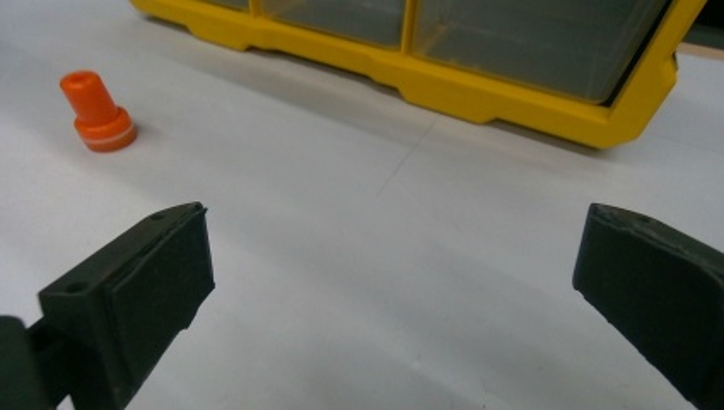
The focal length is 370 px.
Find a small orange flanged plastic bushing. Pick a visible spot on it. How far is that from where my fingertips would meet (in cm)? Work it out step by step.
Where the fingertips would meet: at (390, 233), depth ≈ 11.2 cm
Small orange flanged plastic bushing: at (105, 123), depth ≈ 19.1 cm
Forward = object depth − fingertip depth = 19.1 − 11.2 = 7.9 cm
Right of the fingertips ≈ -14.2 cm
Down from the fingertips ≈ -5.1 cm
Distance = √(forward² + right² + down²) = √(7.9² + (-14.2)² + (-5.1)²) = 17.0 cm
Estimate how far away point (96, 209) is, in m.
0.17
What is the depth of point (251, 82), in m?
0.25
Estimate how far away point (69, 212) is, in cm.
16.7
